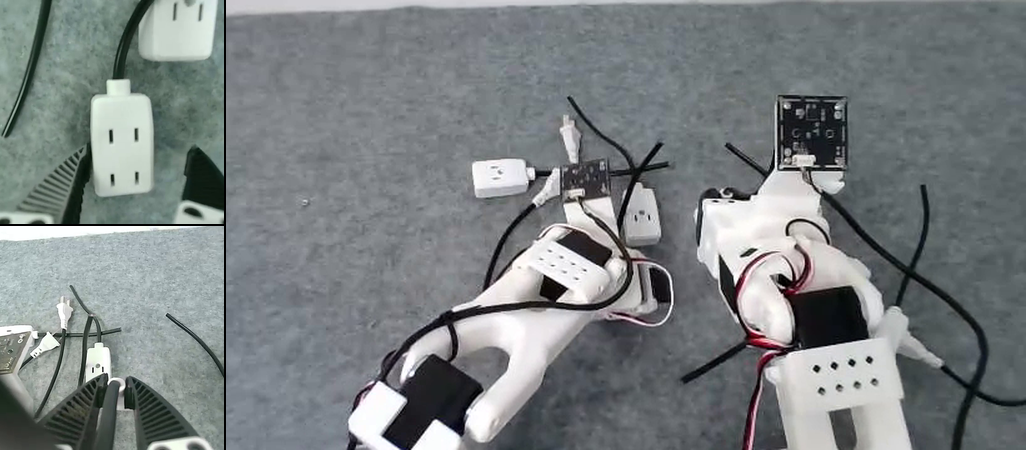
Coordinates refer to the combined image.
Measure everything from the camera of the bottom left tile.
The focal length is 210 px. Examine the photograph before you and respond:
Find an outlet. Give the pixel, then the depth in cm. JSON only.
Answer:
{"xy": [98, 363], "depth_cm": 25.8}

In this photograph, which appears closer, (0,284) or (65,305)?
(65,305)

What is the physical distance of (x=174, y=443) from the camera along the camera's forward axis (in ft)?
0.233

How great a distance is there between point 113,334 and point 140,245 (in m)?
0.173

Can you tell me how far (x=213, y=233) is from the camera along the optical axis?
34.1cm

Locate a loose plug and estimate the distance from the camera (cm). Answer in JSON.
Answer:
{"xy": [64, 310], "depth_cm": 31.0}

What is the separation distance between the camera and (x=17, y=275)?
0.388 m

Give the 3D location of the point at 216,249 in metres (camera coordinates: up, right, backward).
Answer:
(0.143, 0.168, -0.326)

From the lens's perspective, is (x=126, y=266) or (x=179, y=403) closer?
(x=179, y=403)

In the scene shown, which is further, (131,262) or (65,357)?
(131,262)

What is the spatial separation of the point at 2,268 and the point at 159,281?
0.940 feet

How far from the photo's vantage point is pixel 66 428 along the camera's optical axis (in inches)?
3.26

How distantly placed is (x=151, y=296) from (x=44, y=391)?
19.8cm

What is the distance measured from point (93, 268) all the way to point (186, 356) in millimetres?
215

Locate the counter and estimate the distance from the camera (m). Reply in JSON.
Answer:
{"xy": [186, 282], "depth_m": 0.310}

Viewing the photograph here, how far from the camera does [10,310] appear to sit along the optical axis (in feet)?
1.163

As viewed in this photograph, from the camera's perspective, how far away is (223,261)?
313 millimetres

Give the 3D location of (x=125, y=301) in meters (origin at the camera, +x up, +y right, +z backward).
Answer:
(0.055, 0.021, -0.317)

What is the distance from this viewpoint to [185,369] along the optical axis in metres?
0.253

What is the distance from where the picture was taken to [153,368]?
262 mm
